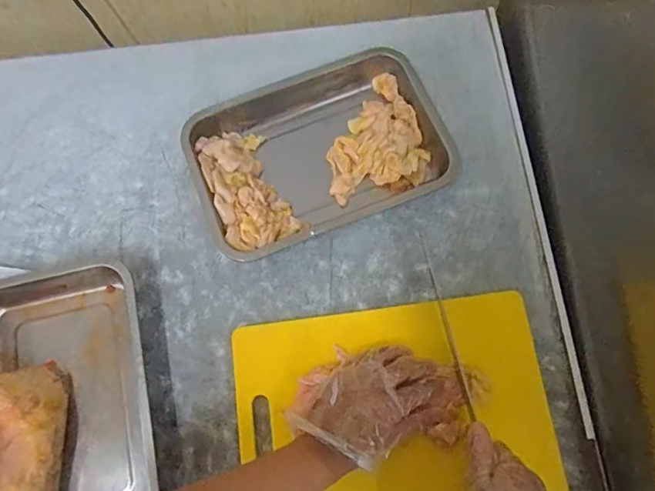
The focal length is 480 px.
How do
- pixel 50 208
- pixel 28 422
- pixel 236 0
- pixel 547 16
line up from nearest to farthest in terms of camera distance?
pixel 28 422
pixel 50 208
pixel 547 16
pixel 236 0

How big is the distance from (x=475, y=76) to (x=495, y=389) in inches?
17.08

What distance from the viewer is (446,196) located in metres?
0.628

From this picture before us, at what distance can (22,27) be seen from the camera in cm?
94.0

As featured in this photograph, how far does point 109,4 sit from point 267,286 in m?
0.637

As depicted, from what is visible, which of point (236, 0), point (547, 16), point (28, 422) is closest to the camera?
point (28, 422)

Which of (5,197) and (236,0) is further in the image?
(236,0)

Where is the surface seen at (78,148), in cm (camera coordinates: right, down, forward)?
(-34.6, -13.6, 66.9)

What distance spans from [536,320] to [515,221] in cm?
12.8

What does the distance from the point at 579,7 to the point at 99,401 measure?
33.00 inches

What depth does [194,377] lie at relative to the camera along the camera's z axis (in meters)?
0.573

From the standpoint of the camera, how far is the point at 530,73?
68.3 centimetres

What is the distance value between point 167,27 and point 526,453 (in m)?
0.917

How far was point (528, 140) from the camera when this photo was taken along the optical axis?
2.125ft

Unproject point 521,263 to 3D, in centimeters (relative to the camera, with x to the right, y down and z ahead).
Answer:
(24.1, 2.2, 59.7)

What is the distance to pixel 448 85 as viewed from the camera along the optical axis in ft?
2.261

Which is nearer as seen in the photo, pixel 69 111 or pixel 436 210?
pixel 436 210

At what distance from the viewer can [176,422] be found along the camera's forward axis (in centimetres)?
56.2

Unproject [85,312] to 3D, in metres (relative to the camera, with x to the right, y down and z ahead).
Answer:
(-0.306, 0.085, 0.606)

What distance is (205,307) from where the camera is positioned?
59.4 cm

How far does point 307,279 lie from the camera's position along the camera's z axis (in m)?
0.600

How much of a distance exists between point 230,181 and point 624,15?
23.17 inches

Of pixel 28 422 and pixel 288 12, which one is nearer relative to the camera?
pixel 28 422
